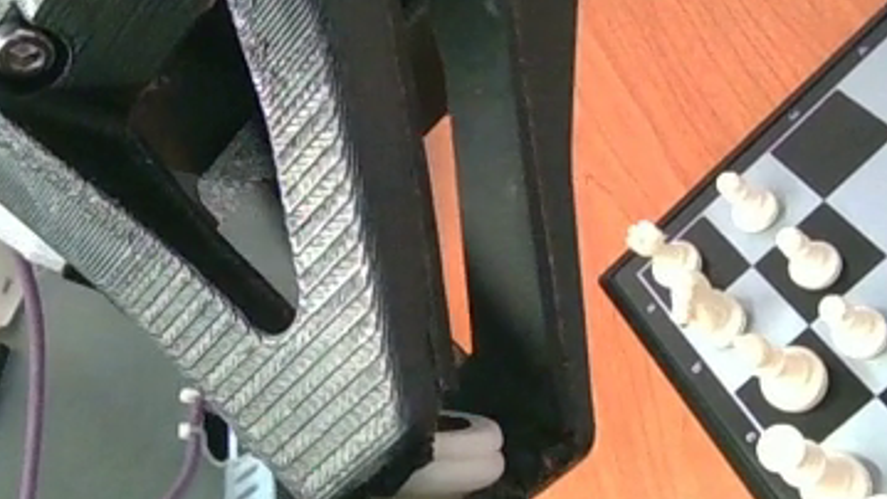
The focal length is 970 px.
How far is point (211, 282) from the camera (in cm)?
9.0
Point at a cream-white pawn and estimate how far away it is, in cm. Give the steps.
Position in the image: (791, 374)
Edge pixels: (771, 403), (785, 346)
Size in the image = sqrt((785 - 771)^2 + (403 - 346)^2) = 59 px
Actual size ≈ 1.8 cm
Depth = focal length * actual size / size in the image = 970 * 1.8 / 59 = 29.6 cm
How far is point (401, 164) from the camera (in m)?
0.083
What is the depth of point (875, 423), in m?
0.270
